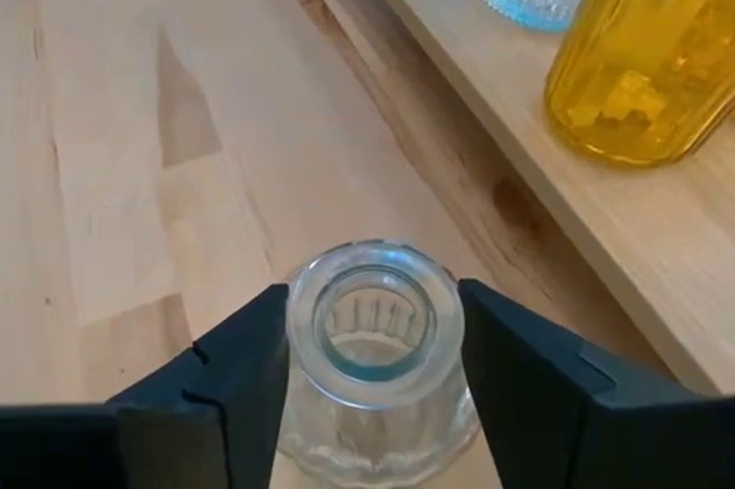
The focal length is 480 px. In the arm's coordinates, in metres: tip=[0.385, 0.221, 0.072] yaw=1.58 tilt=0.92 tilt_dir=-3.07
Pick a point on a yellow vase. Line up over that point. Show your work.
Yellow vase: pixel (683, 31)
Spot straight below the gripper: (378, 304)
Offset right in the picture ≈ 0.090 m
Offset up in the picture ≈ 0.075 m
Picture right, in the arm's axes = (cos(yaw), sin(yaw)) = (cos(1.58), sin(1.58)) = (-0.009, 1.000)
Picture up, in the arm's axes = (-sin(yaw), cos(yaw)) = (-1.000, -0.009)
Move = offset right × picture right + offset up × picture up = 0.090 × (-0.009, 1.000) + 0.075 × (-1.000, -0.009) = (-0.076, 0.089) m
New position = tip + move = (0.385, 0.221) + (-0.076, 0.089) = (0.309, 0.310) m
Length of the move = √((-0.076)² + 0.089²) = 0.117 m
Lined up before moving (within 0.02 m)? 0.117 ≥ 0.02, so no
